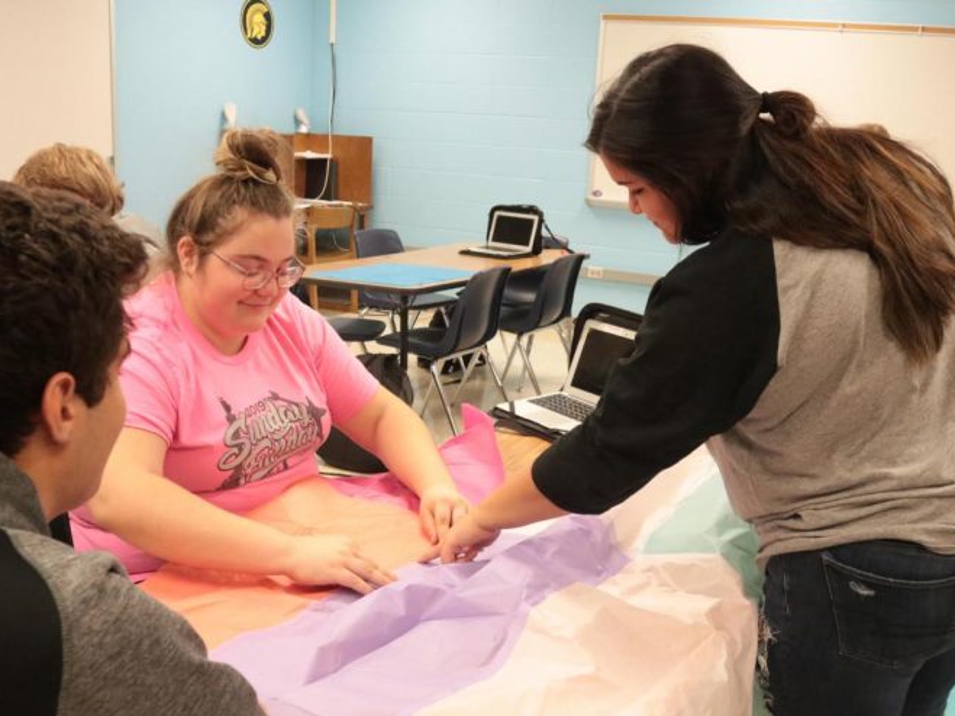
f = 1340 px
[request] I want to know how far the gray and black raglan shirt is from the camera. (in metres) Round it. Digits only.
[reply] 1.5
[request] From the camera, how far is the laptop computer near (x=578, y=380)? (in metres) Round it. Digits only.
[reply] 2.5
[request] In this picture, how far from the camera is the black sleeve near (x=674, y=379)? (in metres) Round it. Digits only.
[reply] 1.5
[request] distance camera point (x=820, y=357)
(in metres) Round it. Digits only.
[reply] 1.5
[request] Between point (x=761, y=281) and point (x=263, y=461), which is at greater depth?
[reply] point (x=263, y=461)
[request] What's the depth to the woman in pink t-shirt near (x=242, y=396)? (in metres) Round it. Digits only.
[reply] 1.9
